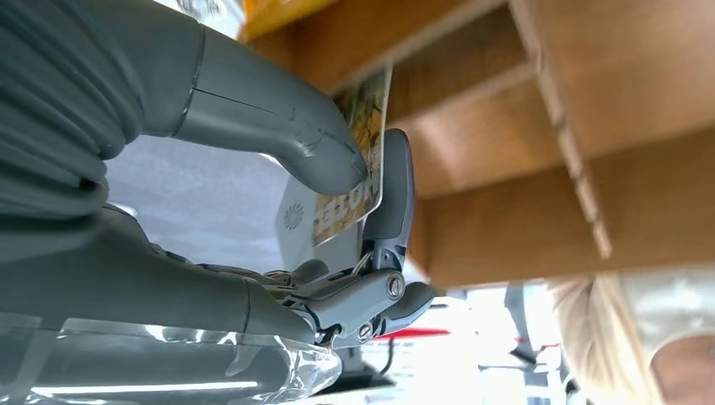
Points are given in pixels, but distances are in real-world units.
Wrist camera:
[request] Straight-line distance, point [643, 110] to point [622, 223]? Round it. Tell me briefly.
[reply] It comes to 0.06 m.
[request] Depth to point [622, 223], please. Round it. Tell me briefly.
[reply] The depth is 0.18 m.
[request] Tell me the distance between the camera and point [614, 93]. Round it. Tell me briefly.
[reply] I'd say 0.17 m.
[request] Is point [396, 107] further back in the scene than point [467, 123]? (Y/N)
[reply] N
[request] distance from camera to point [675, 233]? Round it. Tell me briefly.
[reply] It's roughly 0.17 m from the lens.
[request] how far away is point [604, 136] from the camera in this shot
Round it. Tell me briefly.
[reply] I'd say 0.19 m.
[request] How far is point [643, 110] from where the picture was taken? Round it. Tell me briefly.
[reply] Estimated at 0.18 m.
